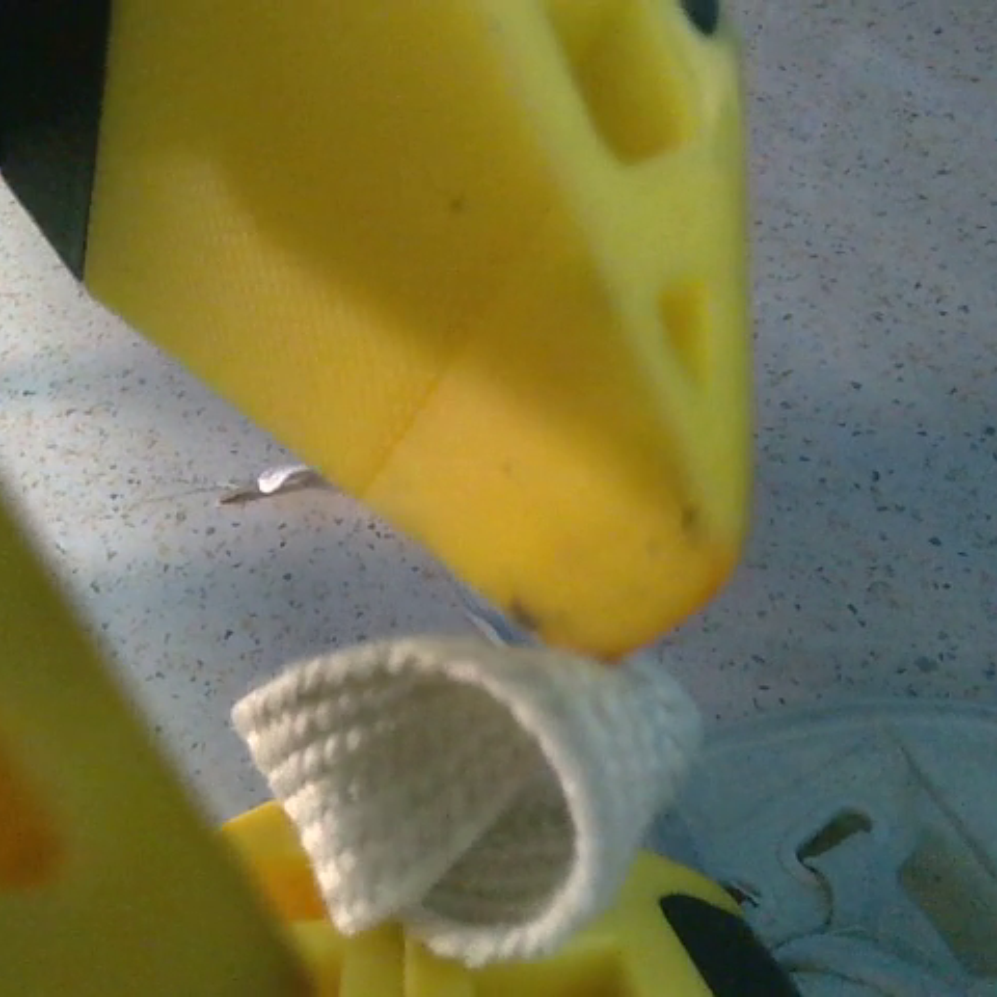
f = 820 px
To bring the tool in line with the small scrap at pixel (x=268, y=484), nudge it left.
The remaining forward travel before the fingers are even with the small scrap at pixel (x=268, y=484) is 0.195 metres.
